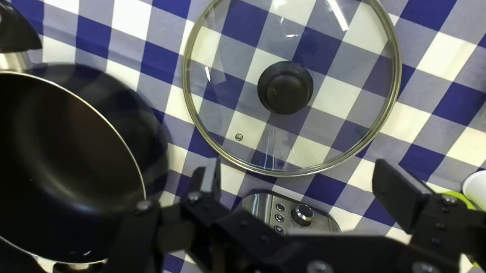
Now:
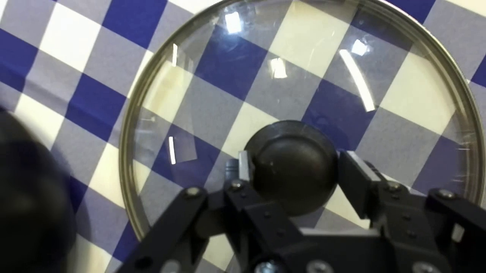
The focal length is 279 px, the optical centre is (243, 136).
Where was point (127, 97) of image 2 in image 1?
[179, 53]
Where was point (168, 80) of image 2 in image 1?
[204, 39]
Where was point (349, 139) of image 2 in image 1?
[324, 64]
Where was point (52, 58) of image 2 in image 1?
[123, 33]
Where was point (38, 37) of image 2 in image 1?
[110, 19]
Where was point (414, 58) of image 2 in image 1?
[363, 6]
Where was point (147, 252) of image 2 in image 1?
on the gripper
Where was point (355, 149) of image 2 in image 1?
[328, 70]
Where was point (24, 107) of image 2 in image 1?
[112, 68]
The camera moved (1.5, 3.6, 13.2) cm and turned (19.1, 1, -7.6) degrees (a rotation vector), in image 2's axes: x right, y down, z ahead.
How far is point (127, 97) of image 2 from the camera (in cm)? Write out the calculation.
Match in image 1: (179, 53)
Lens distortion: small
Corrected for the turn = (179, 53) rotated by (-19.1, -1, 7.6) degrees = (182, 140)
Shift in x = 182 - 127 = 55 px
Pixels from centre = 182 - 243 = -61 px
Depth = (focal length × move right - pixels from centre × move ahead) / shift = (279 × 1.5 - (-61) × 13.2) / 55 = (418.5 - (-805.2)) / 55 = 1223.7 / 55 = 22.2 cm
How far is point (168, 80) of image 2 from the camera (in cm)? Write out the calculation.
Match in image 1: (204, 39)
Lens distortion: small
Corrected for the turn = (204, 39) rotated by (-19.1, -1, 7.6) degrees = (208, 131)
Shift in y = 131 - 80 = 51 px
Pixels from centre = 131 - 136 = -5 px
Depth = (focal length × move down - pixels from centre × move ahead) / shift = (279 × 3.6 - (-5) × 13.2) / 51 = (1004.4 - (-66)) / 51 = 1070.4 / 51 = 21.0 cm
